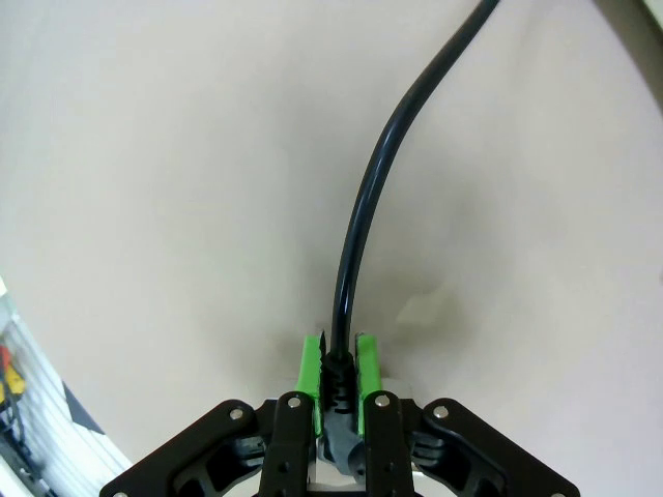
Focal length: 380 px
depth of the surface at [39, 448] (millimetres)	441
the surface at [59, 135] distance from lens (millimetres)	168
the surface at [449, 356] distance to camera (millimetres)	170
